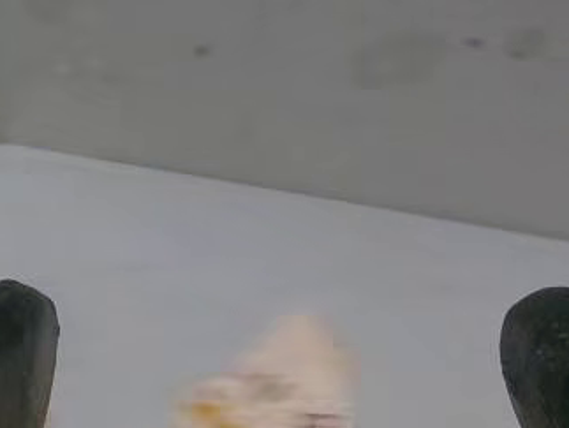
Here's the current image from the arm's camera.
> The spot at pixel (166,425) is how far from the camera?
About 272 mm
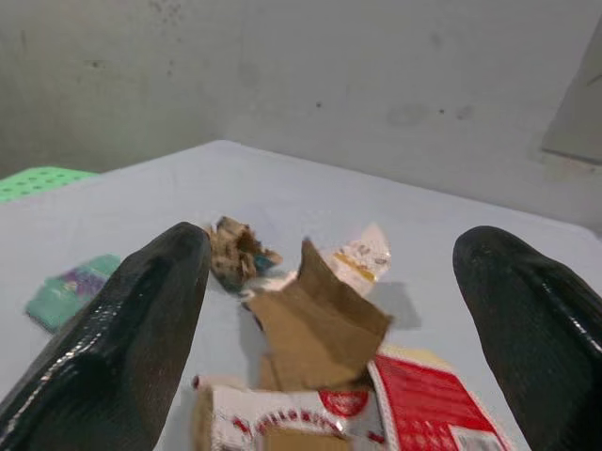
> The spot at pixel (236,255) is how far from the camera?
About 372 mm
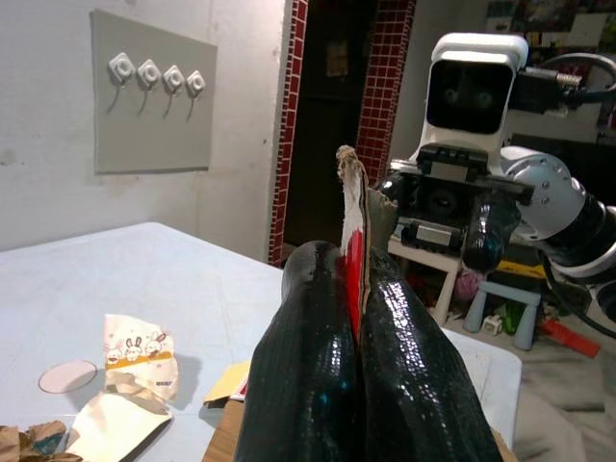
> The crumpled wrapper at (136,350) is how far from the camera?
About 365 mm
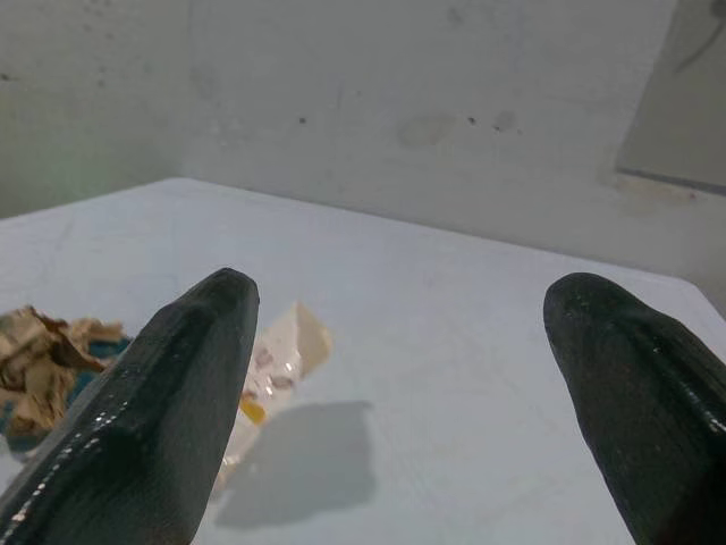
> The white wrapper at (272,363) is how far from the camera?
About 234 mm
